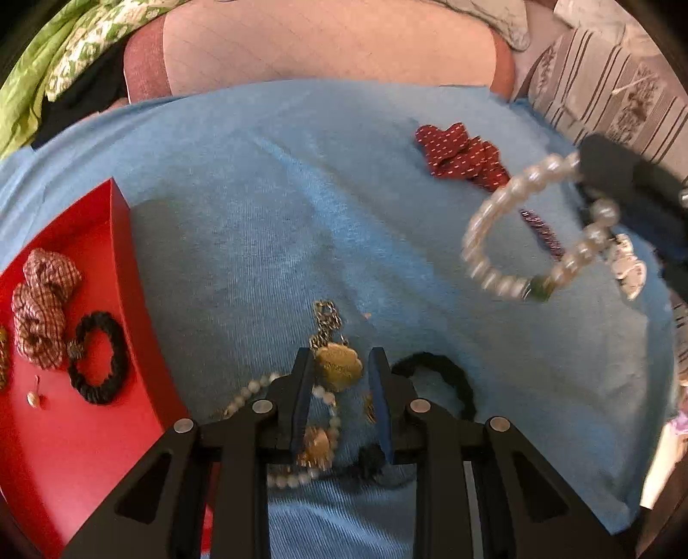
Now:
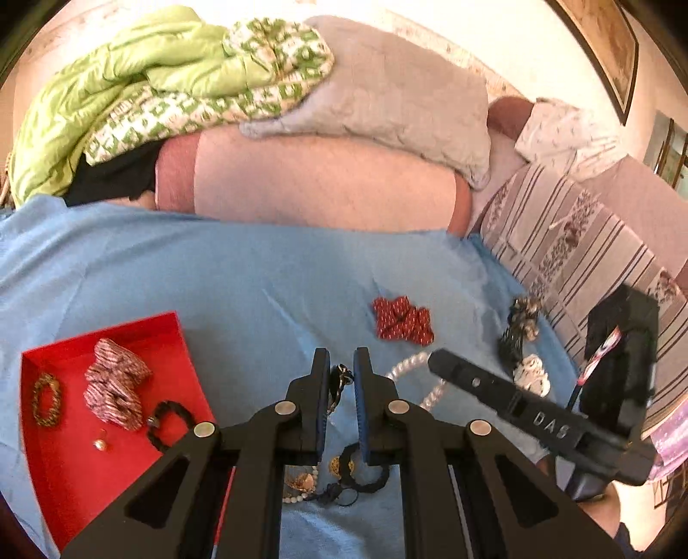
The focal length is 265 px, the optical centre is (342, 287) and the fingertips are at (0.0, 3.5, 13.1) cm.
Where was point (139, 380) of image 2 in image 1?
[66, 290]
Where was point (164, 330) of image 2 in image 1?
[103, 213]
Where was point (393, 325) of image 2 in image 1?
[452, 157]
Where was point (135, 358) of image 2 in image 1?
[62, 261]
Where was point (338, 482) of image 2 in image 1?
[380, 444]
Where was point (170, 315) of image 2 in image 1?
[104, 187]
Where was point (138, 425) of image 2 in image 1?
[58, 359]
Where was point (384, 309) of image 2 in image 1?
[435, 138]
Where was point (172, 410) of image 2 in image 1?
[97, 326]
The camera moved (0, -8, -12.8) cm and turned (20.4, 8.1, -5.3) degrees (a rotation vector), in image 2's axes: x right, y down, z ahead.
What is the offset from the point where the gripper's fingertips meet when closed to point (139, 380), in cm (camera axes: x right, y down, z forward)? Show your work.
Same point in image 1: (66, 290)
Lens distortion: too large to triangulate
Estimated depth ≈ 20.3 cm
Right of the camera ≈ -21.1 cm
Down from the camera ≈ 9.6 cm
Offset = (right, down, depth) - fingertips = (-21.1, 9.6, 20.3) - (0.0, 3.5, 13.1) = (-21.1, 6.1, 7.2) cm
Would the fingertips close on that exact spot? no
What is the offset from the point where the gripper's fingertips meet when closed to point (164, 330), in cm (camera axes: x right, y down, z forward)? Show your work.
Same point in image 1: (103, 213)
Lens distortion: too large to triangulate
Estimated depth ≈ 25.8 cm
Right of the camera ≈ -21.0 cm
Down from the camera ≈ 5.0 cm
Offset = (right, down, depth) - fingertips = (-21.0, 5.0, 25.8) - (0.0, 3.5, 13.1) = (-21.0, 1.5, 12.7) cm
Would the fingertips close on that exact spot? no
